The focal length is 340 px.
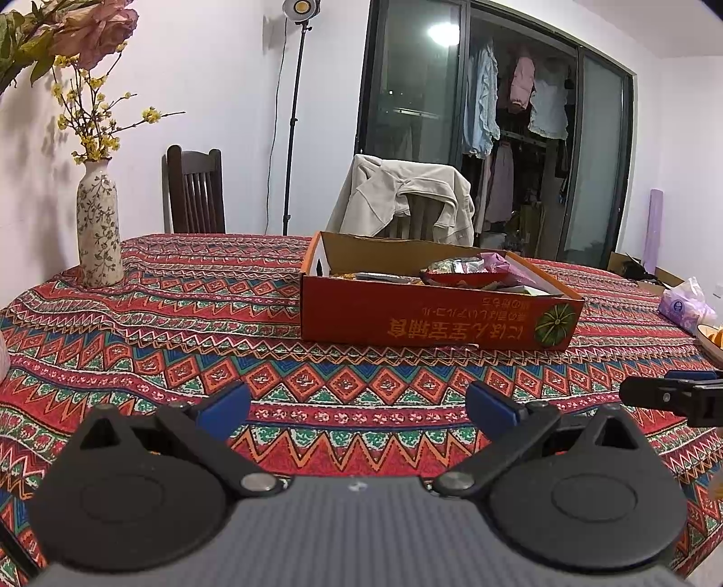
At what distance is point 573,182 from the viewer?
2125 millimetres

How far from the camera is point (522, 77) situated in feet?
7.027

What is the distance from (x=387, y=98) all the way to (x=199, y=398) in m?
2.173

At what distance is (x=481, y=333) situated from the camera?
13.51 inches

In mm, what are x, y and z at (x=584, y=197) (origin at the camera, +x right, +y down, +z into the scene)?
(1816, -830, 2195)

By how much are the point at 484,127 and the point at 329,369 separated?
274.0 centimetres

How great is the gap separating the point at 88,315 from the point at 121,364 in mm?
133

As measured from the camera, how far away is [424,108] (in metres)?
1.947

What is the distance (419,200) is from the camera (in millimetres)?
1300

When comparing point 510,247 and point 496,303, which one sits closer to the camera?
point 496,303

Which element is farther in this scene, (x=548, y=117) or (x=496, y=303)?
(x=548, y=117)

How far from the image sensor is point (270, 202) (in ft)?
5.967

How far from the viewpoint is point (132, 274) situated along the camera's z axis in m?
0.437

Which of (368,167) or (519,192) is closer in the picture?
(368,167)

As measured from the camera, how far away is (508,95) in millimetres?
2331

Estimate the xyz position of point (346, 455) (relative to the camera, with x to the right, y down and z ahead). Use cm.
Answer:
(-0.8, 10.1, 20.5)

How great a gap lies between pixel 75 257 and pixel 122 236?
190mm

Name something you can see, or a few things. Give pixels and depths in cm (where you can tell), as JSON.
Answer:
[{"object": "beige jacket", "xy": [401, 198], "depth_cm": 128.3}, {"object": "floral vase", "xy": [97, 230], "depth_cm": 37.2}, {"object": "tissue pack", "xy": [687, 305]}, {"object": "shallow red-orange cardboard box", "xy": [433, 318], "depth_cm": 33.1}]
